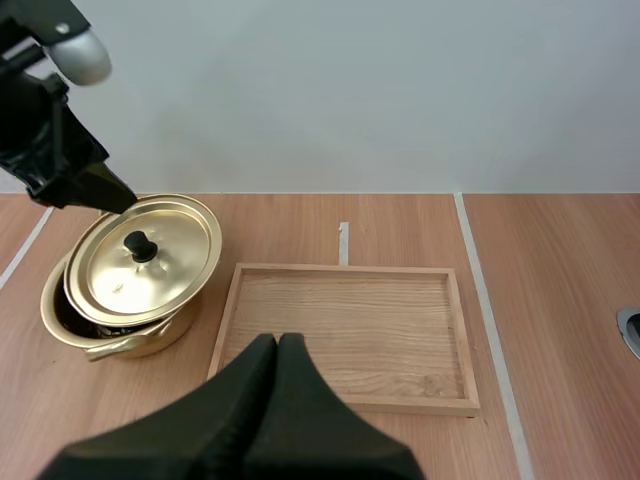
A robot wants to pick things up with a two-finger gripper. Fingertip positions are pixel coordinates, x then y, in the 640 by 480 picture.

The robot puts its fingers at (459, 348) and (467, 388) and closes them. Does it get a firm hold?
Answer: No

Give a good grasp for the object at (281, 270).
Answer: [[345, 259], [346, 291]]

